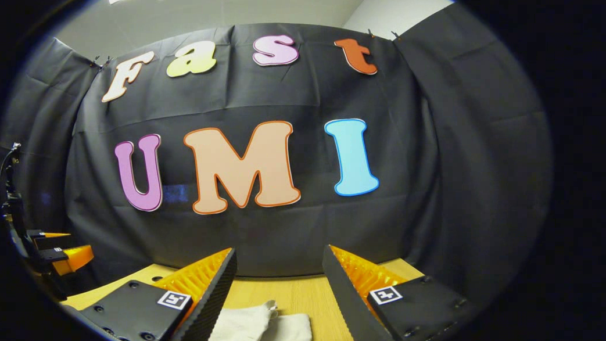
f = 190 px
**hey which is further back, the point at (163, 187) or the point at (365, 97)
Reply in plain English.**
In this photo, of the point at (163, 187) and the point at (365, 97), the more distant one is the point at (365, 97).

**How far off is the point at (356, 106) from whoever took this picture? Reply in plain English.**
Looking through the camera, the point at (356, 106) is about 66 centimeters away.

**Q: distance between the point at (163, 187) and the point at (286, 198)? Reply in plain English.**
The real-world distance between the point at (163, 187) and the point at (286, 198) is approximately 46 centimeters.

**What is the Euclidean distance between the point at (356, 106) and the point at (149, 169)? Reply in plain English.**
A straight line from the point at (356, 106) to the point at (149, 169) would be 85 centimeters long.

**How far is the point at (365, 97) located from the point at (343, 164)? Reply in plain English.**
As the crow flies, the point at (365, 97) to the point at (343, 164) is 33 centimeters.

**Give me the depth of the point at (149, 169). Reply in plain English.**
The point at (149, 169) has a depth from the camera of 53 centimeters.

